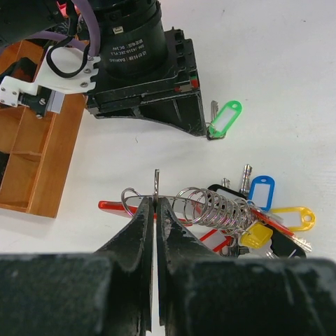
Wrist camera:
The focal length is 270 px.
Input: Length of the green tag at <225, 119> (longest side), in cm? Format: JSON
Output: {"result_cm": 5.4}
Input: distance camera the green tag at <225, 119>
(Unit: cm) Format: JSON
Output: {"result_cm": 31.7}
